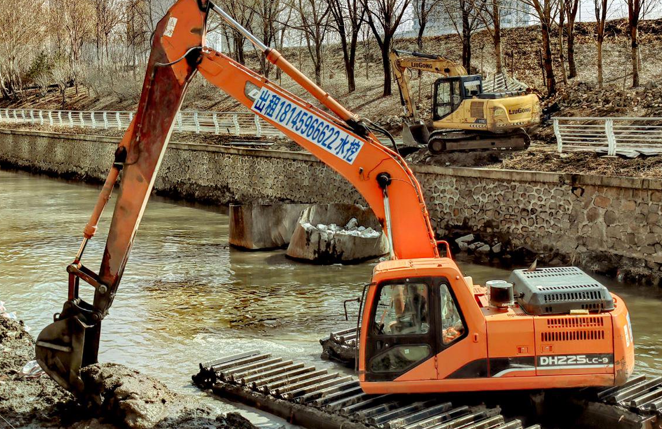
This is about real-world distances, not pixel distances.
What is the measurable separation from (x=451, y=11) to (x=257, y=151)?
15.3 m

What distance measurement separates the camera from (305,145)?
9.40 metres

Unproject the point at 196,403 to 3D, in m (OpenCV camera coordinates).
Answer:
(-1.53, 2.16, 9.85)

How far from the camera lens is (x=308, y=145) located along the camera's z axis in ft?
30.9

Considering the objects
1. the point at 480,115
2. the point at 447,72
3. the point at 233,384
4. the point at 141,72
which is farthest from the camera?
the point at 141,72

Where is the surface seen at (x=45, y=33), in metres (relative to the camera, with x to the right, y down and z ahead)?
(-22.67, -14.33, 68.91)

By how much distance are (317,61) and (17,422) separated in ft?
103

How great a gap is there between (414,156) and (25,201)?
50.6ft

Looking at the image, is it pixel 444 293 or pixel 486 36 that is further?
pixel 486 36

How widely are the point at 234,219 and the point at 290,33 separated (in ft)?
112

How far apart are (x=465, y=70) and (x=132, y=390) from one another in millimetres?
20740

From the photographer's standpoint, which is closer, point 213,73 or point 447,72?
point 213,73

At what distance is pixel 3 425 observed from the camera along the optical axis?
9558 millimetres

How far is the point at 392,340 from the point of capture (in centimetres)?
860

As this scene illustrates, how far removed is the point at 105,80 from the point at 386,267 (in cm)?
5492

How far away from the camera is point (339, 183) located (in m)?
25.3

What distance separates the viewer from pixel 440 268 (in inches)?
330

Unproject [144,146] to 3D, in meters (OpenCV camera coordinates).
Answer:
(-2.05, -0.75, 9.51)

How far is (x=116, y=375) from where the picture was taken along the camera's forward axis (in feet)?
32.9

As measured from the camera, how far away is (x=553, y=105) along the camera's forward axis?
26.8 meters

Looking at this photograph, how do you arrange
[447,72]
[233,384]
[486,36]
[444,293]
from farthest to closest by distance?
[486,36] → [447,72] → [233,384] → [444,293]

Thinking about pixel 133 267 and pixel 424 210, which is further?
pixel 133 267

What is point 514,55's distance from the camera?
39342mm
